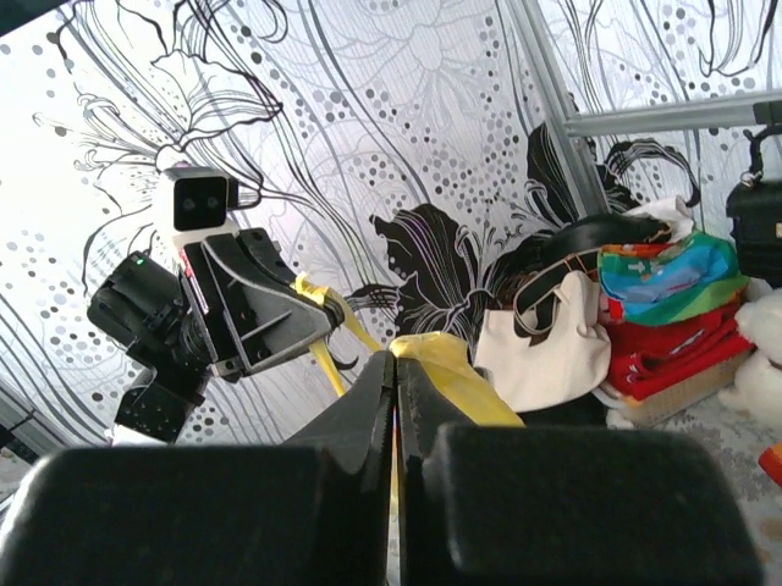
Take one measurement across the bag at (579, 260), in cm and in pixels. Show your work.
Real span ≈ 26.7 cm
Edges: (513, 311), (638, 217)
Apparent span = √((638 − 513)² + (311 − 217)²) = 156 px
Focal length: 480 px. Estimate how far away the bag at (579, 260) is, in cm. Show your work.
Distance from the camera = focal length × real span / apparent span = 480 × 26.7 / 156 = 82.2 cm
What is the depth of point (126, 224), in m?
0.72
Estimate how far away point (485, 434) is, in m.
0.04
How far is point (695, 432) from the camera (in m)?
0.72
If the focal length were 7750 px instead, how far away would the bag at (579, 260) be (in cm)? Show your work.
Distance from the camera = focal length × real span / apparent span = 7750 × 26.7 / 156 = 1326.4 cm
